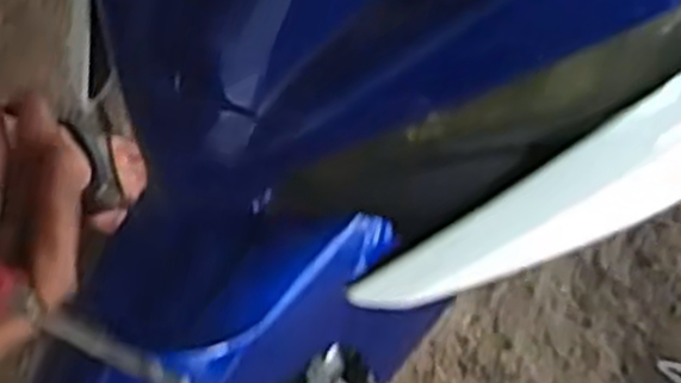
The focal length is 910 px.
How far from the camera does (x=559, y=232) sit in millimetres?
418

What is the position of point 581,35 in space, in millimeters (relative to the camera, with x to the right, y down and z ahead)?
(87, -56, 325)

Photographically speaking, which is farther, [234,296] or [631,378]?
[631,378]

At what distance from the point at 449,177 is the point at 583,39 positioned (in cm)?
9.8

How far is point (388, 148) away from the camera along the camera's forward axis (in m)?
0.391

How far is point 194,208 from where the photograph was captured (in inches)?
20.27

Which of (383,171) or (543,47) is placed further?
(383,171)

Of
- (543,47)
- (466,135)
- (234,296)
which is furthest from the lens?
(234,296)

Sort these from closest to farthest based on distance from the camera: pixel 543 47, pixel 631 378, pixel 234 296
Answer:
1. pixel 543 47
2. pixel 234 296
3. pixel 631 378

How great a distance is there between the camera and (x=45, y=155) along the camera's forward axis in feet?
1.132

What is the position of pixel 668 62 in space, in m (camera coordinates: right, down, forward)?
(0.129, -0.051, 0.354)

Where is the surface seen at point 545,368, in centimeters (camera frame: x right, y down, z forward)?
(22.6, 19.3, 100.9)

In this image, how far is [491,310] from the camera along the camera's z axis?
1035 mm

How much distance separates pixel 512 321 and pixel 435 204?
25.62 inches

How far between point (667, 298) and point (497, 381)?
218 mm

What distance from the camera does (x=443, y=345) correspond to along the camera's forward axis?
101.9 centimetres

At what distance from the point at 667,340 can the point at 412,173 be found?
0.723 m

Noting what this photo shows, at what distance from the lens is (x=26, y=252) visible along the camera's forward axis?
0.342 m

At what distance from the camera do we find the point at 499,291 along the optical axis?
1.043 meters

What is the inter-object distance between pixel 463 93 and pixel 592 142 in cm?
7.1

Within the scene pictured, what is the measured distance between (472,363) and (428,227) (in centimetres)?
62.5

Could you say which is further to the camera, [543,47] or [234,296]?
[234,296]

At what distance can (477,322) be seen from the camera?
1.030m
